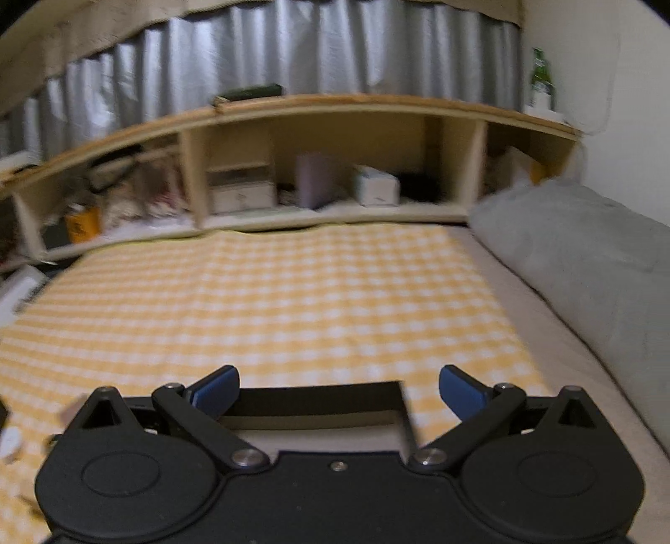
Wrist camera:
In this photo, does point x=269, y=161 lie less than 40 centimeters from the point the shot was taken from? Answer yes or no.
no

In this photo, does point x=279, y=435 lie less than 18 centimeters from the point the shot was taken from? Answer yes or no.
no

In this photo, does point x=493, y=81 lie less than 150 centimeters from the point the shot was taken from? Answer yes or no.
yes

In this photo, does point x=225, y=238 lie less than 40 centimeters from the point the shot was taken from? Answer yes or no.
no

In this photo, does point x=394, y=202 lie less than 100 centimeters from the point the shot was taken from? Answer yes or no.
yes

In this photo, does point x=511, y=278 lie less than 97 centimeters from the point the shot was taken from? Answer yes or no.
yes

